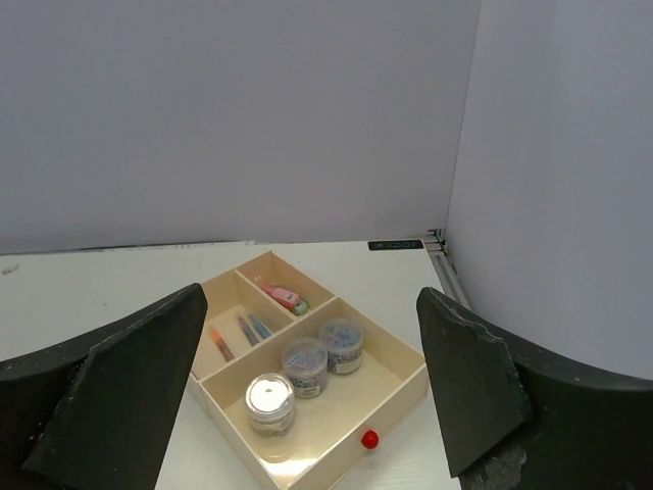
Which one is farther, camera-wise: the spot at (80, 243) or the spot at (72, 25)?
spot at (80, 243)
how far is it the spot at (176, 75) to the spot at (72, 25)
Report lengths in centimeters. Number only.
17
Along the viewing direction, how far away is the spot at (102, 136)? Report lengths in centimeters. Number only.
74
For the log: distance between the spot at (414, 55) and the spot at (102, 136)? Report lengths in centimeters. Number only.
58
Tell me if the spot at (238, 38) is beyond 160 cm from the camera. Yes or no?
no
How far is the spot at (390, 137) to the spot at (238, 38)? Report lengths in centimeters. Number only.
32
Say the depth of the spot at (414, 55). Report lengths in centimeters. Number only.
68
